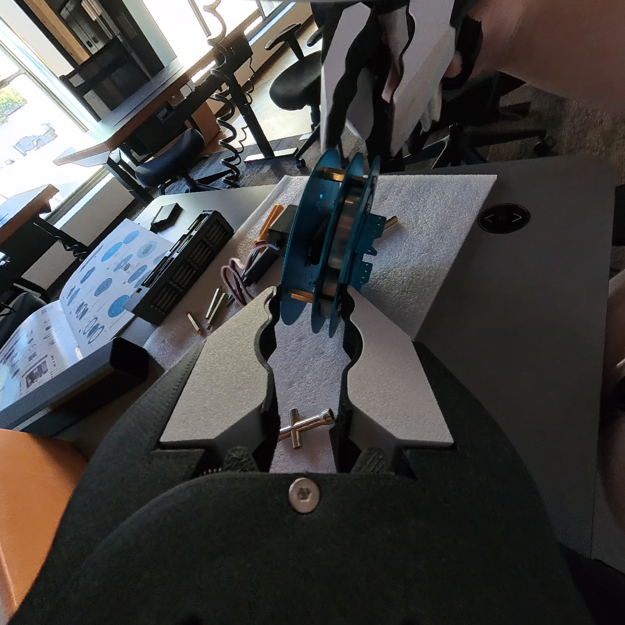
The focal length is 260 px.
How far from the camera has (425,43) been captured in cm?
14.1

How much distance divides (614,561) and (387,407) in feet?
0.47

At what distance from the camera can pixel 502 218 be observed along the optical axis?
0.22m

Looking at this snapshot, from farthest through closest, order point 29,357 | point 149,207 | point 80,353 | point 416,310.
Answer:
point 149,207
point 29,357
point 80,353
point 416,310

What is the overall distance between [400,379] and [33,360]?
1.793ft

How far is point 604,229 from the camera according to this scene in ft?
0.60

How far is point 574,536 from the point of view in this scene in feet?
0.39

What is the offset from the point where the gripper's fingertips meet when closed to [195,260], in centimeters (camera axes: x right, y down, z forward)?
(-15.4, -5.4, 19.2)

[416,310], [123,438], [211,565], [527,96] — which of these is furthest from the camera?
[527,96]

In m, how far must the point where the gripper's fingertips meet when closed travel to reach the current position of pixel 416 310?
0.10

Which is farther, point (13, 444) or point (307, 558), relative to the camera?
point (13, 444)

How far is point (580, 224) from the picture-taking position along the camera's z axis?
0.19 metres

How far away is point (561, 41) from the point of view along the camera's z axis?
202 millimetres

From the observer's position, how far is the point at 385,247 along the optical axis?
25.1 cm

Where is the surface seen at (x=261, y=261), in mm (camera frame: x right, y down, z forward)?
(-57, -56, 289)

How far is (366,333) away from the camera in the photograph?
98mm

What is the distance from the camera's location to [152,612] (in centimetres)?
3.8

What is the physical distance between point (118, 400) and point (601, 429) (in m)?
0.40

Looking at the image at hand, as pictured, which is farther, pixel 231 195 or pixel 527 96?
pixel 527 96

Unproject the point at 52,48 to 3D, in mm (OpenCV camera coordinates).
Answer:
(-1955, -1980, 1970)

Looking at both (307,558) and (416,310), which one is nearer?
(307,558)

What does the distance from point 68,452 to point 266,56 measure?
17.636 feet

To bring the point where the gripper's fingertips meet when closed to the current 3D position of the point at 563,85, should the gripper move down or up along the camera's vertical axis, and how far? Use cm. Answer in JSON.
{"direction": "up", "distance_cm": 17.9}

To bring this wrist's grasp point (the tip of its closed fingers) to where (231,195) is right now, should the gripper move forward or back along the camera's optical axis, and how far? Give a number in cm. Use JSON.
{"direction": "forward", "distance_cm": 30.3}

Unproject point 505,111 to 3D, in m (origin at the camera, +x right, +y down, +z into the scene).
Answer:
(0.947, -0.983, 1.285)

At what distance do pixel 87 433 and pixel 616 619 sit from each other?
398 millimetres

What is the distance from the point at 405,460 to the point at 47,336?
0.58 m
